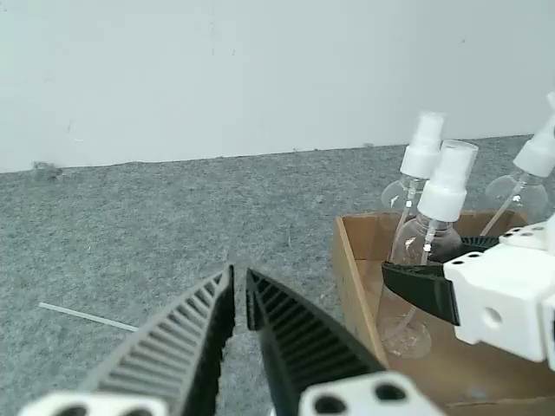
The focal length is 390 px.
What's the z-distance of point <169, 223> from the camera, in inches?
13.8
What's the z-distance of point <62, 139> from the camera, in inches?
17.4
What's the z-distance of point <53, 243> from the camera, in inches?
13.3
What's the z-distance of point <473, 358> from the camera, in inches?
9.9
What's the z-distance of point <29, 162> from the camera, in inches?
17.9
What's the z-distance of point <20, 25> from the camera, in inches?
14.5
